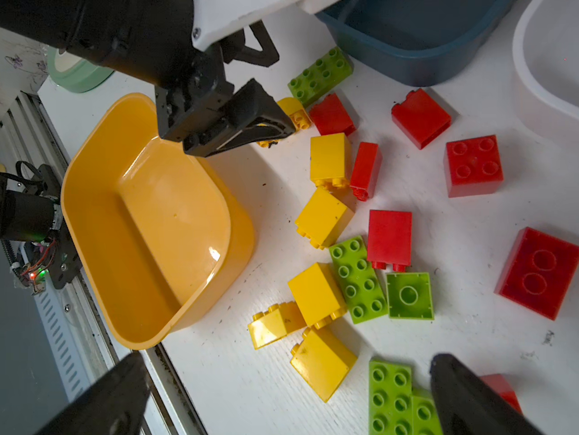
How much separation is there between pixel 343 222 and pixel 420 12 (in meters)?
0.202

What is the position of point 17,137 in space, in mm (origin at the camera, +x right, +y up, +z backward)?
(-508, 139, -542)

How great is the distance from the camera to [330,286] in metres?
0.251

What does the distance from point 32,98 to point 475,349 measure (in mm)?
799

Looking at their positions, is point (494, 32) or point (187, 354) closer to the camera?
point (494, 32)

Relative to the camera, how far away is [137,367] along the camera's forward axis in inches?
3.65

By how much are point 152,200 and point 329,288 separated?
0.832ft

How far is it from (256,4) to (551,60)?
0.243m

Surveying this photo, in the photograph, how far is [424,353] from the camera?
0.806 feet

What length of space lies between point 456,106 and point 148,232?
0.353 meters

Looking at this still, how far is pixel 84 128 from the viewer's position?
1.514 feet

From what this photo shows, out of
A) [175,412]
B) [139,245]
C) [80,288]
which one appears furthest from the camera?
[80,288]

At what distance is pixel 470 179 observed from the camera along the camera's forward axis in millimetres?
220

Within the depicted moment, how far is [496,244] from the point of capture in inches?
9.36

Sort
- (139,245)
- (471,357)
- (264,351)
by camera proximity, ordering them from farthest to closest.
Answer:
(139,245)
(264,351)
(471,357)

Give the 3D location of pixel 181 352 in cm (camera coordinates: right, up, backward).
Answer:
(-11.6, -13.4, -33.1)

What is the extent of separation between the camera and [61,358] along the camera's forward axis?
40.0 centimetres

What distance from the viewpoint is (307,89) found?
12.33 inches

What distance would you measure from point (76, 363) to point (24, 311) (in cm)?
14.4

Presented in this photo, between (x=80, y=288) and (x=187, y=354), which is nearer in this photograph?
(x=187, y=354)

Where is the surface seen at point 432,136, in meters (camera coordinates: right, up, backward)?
(0.122, 0.065, -0.259)

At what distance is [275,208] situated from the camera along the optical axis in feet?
1.028

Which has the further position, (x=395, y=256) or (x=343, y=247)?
(x=343, y=247)
